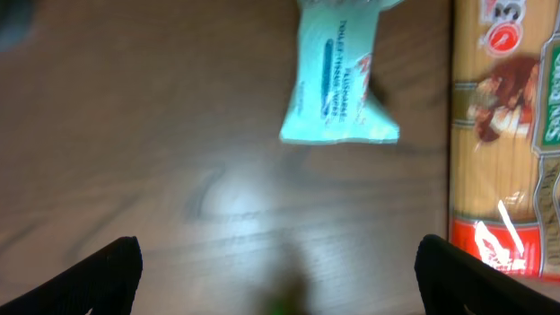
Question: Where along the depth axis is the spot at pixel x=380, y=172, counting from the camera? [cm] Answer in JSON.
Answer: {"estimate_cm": 24.8}

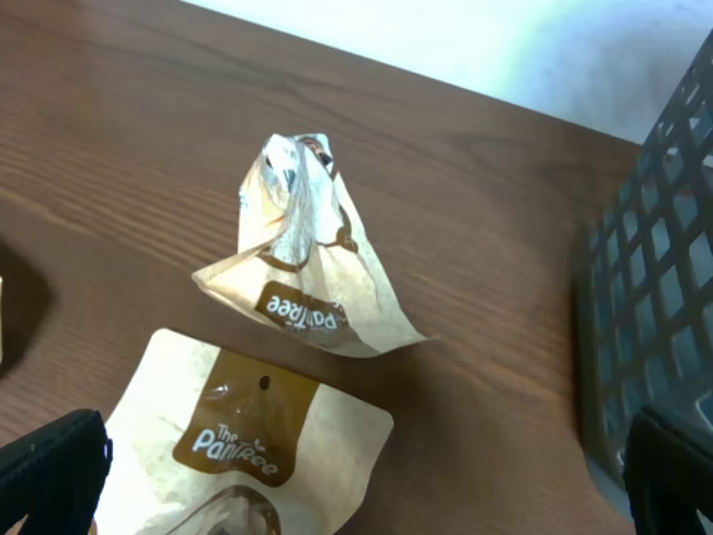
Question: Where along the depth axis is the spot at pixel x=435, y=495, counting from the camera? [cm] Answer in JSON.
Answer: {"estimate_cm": 27.2}

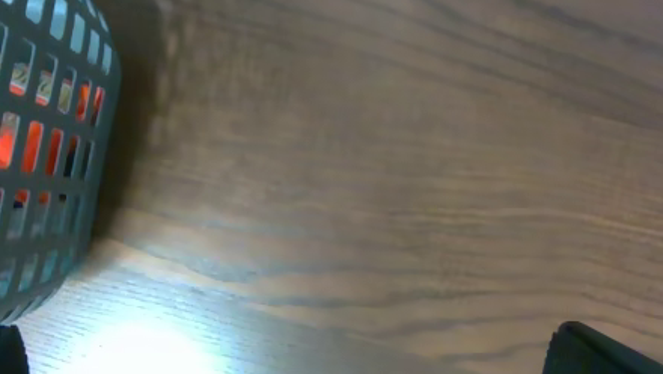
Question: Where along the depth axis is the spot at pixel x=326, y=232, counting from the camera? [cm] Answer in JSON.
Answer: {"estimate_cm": 35.4}

